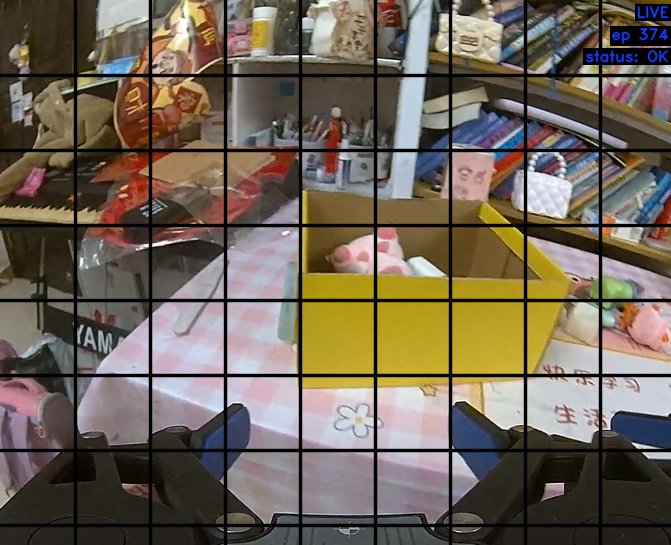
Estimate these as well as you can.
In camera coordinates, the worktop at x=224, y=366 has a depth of 358 millimetres.
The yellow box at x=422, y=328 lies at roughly 313 millimetres from the camera.
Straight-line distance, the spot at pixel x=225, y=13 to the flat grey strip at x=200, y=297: 943 millimetres.
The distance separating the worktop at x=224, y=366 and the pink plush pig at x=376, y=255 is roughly 204 millimetres.
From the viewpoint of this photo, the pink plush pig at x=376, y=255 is 438 millimetres away.
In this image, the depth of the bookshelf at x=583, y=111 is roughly 699 millimetres.
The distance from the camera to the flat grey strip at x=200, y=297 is 459 millimetres.
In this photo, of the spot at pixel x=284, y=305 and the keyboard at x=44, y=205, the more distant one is the keyboard at x=44, y=205.
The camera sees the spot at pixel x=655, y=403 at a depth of 319 millimetres.
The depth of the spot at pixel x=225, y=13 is 933 millimetres.
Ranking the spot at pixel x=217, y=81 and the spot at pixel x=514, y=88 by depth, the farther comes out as the spot at pixel x=217, y=81.
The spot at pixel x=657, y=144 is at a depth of 686 millimetres.
